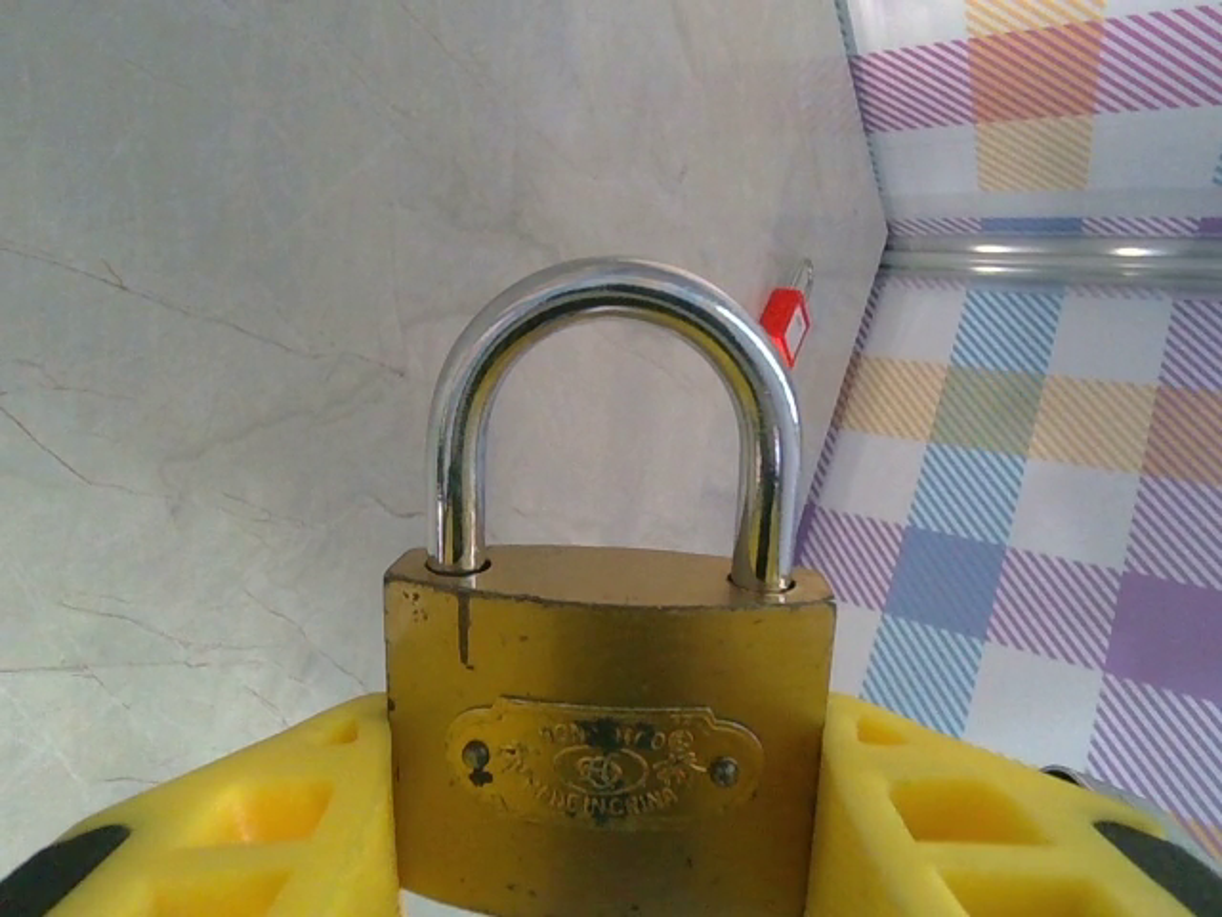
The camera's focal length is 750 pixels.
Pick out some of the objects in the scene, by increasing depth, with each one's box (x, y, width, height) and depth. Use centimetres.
1. silver metal tube: [428, 260, 374, 332]; 7.2 cm
2. small red object: [760, 262, 53, 107]; 52.1 cm
3. checkered fabric: [842, 0, 380, 237]; 61.1 cm
4. silver metal tube: [882, 235, 340, 55]; 67.4 cm
5. checkered fabric: [800, 275, 422, 581]; 67.8 cm

